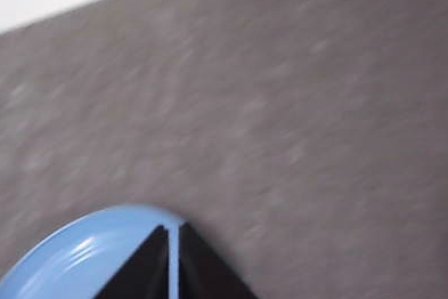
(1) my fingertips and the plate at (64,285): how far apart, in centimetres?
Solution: Around 31.1 centimetres.
